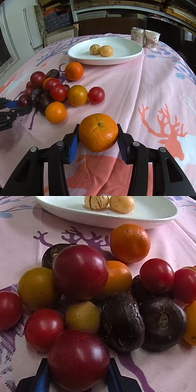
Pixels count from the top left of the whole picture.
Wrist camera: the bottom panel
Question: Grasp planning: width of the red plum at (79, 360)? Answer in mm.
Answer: Roughly 37 mm.

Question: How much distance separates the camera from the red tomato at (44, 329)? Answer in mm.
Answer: Roughly 120 mm.

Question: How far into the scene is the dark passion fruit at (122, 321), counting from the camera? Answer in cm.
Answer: Roughly 11.3 cm.

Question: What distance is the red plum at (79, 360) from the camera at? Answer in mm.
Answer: Roughly 99 mm.

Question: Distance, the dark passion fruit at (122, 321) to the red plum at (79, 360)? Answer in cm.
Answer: Roughly 3.8 cm.

